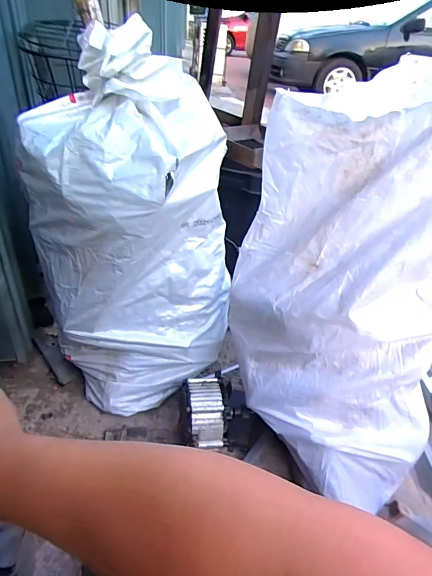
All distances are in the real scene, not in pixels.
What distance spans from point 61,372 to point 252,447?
1.435ft

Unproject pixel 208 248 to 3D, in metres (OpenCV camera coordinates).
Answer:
(-0.013, -0.074, 0.741)

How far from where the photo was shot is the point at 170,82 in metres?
0.620

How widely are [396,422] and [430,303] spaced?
207 millimetres

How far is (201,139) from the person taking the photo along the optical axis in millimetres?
606

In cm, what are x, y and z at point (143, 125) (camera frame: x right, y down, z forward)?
(-10.3, -22.9, 56.2)

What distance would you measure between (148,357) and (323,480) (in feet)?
1.233

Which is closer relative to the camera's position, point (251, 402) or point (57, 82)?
point (251, 402)

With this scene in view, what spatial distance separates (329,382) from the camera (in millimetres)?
619

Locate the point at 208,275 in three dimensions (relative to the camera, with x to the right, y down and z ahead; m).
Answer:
(-0.014, -0.023, 0.758)

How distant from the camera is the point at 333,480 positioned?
63.2 centimetres

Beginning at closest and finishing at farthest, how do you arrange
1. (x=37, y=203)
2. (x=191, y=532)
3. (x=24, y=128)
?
(x=191, y=532), (x=24, y=128), (x=37, y=203)

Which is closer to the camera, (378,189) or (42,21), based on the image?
(378,189)

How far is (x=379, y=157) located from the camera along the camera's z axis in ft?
1.726

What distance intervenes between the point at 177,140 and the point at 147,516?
1.658ft

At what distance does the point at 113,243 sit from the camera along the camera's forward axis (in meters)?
0.605

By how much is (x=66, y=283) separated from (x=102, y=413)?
27.4 centimetres

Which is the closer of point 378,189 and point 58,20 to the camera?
point 378,189

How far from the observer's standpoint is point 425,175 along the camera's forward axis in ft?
1.589

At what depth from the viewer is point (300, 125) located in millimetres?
536

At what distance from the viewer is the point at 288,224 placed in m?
0.624

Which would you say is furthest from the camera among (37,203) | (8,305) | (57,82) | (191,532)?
(57,82)

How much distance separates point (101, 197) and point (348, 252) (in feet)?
1.176
